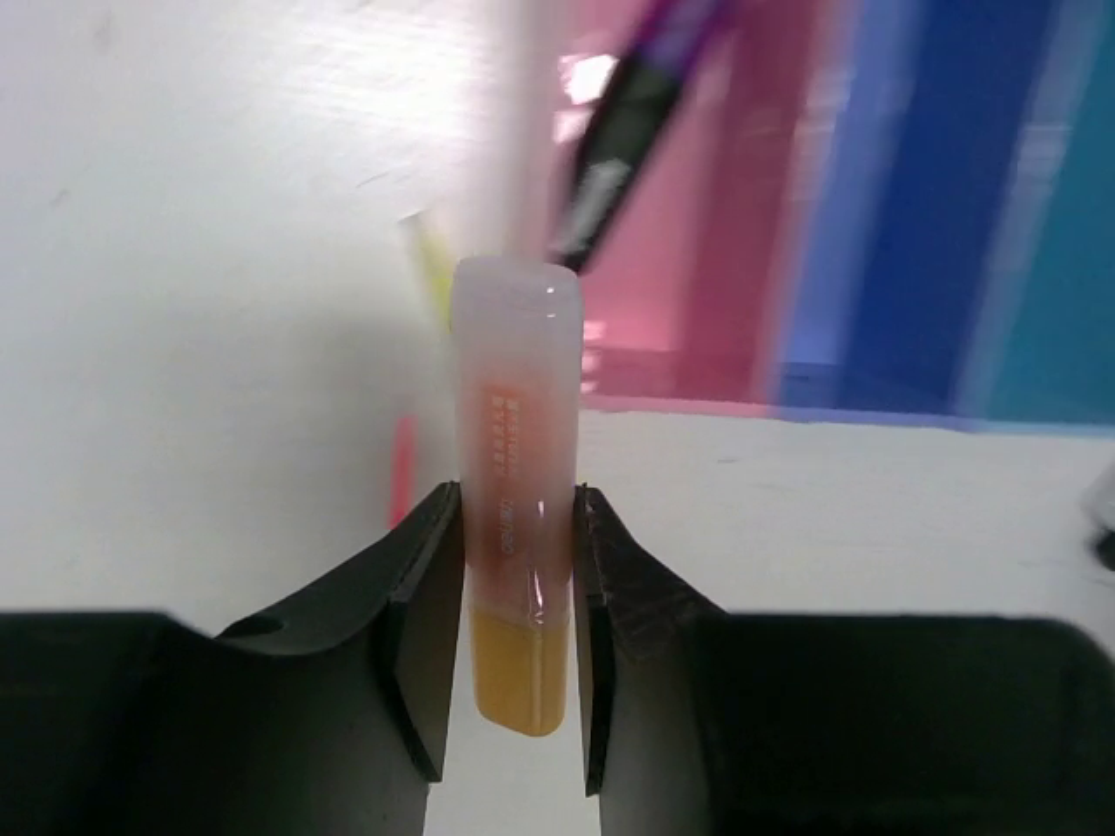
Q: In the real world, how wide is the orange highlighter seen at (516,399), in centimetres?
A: 2.2 centimetres
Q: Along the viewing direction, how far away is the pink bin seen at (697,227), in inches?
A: 10.1 inches
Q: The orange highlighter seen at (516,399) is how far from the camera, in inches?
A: 5.0 inches
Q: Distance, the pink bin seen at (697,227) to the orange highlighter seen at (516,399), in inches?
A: 6.3 inches
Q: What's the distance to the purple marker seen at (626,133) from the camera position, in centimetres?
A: 23.1 centimetres
